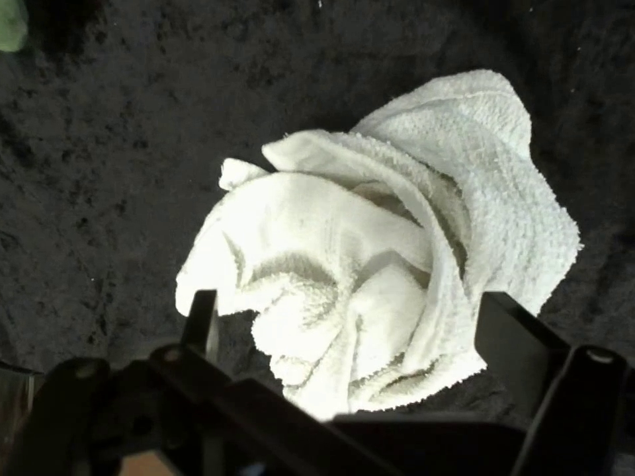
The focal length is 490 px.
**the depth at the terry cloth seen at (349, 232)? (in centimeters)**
20.1

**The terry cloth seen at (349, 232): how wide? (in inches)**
5.8

